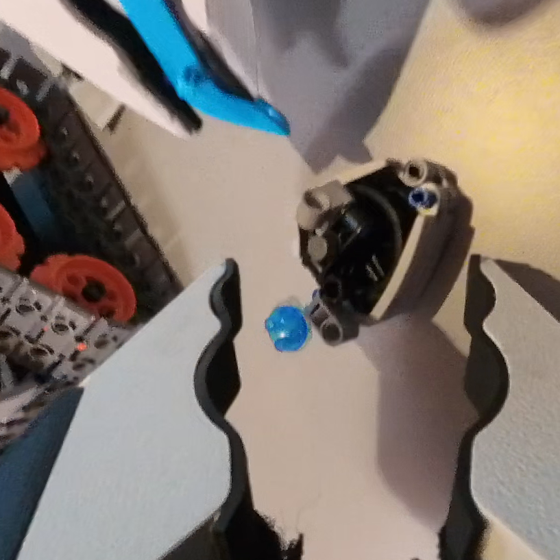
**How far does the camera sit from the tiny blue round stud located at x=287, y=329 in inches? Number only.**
7.3

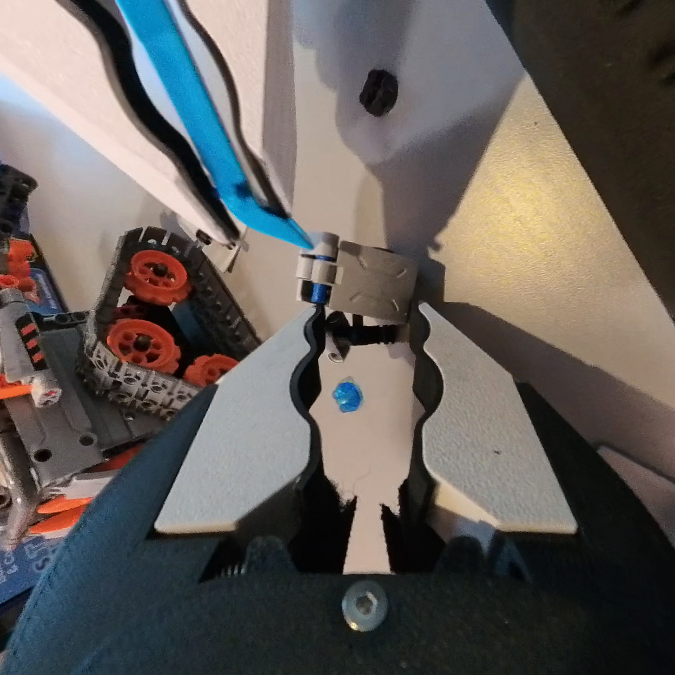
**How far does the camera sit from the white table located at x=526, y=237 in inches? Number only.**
5.2

